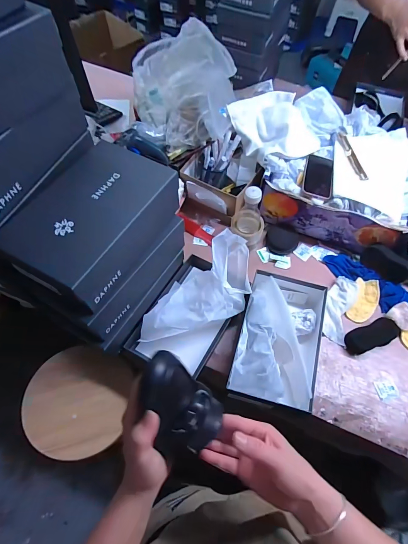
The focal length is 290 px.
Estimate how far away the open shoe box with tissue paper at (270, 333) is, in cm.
67.3
